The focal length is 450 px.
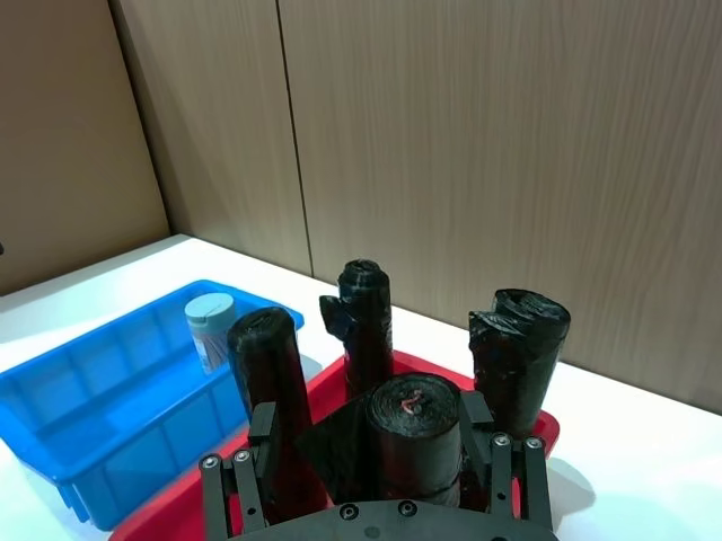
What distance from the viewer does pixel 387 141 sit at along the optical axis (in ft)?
1.662

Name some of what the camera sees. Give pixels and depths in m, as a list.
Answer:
- blue box [96,423]: 0.429 m

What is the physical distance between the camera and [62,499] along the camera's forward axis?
356 millimetres

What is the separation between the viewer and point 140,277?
0.745 meters

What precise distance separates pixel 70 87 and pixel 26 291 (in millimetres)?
345

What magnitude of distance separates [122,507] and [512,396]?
0.296 meters

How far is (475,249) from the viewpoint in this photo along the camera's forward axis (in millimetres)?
487

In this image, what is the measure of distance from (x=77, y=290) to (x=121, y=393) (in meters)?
0.348

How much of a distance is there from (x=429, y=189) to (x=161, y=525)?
38.9 centimetres

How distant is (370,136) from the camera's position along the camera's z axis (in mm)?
520

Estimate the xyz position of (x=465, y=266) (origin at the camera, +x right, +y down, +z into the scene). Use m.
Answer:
(0.121, -0.005, 0.504)

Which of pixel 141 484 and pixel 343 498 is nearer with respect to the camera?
pixel 343 498

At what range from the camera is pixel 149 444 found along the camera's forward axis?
0.335 metres

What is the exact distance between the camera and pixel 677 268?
0.368 metres

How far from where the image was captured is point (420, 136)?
1.566ft

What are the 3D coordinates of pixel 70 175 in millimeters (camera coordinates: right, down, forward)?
(-497, -166, 759)

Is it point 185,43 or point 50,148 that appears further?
point 50,148

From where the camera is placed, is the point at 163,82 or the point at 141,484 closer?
the point at 141,484
